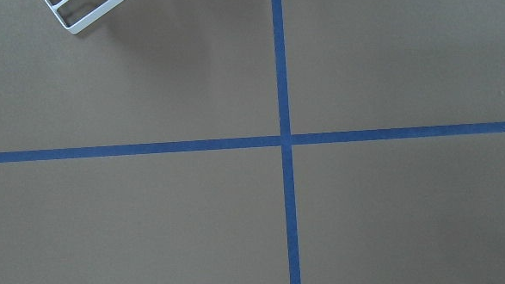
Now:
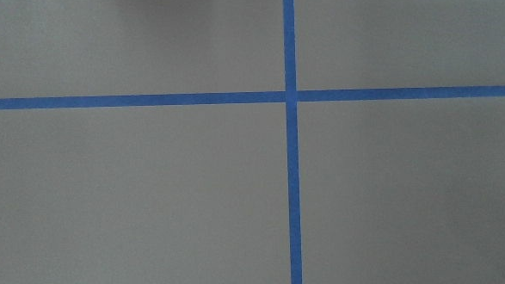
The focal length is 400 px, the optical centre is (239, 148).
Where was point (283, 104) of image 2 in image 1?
[279, 148]
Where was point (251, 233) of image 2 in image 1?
[253, 271]
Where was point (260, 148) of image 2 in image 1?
[258, 190]
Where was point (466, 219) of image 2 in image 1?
[459, 252]
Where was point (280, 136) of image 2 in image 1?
[277, 178]
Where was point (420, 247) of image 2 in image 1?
[415, 281]
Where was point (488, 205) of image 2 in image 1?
[479, 238]
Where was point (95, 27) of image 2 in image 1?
[103, 83]
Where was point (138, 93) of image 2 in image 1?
[143, 142]
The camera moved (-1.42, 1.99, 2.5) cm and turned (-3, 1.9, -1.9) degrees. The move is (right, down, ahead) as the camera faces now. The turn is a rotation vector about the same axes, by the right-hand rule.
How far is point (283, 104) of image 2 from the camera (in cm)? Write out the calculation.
In image 1: (279, 148)
Lens distortion: small
Corrected for the turn = (279, 148) rotated by (3, -1.9, 1.9) degrees = (266, 128)
Disparity in y = 128 - 104 = 24 px
Pixels from centre = 128 - 148 = -20 px
Depth = (focal length * move down - pixels from centre * move ahead) / disparity = (400 * 1.99 - (-20) * 2.5) / 24 = (796 - (-50)) / 24 = 846 / 24 = 35.2 cm
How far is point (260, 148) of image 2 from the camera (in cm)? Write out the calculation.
In image 1: (258, 190)
Lens distortion: small
Corrected for the turn = (258, 190) rotated by (3, -1.9, 1.9) degrees = (244, 169)
Disparity in y = 169 - 148 = 21 px
Pixels from centre = 169 - 148 = 21 px
Depth = (focal length * move down - pixels from centre * move ahead) / disparity = (400 * 1.99 - 21 * 2.5) / 21 = (796 - 52.5) / 21 = 743.5 / 21 = 35.4 cm
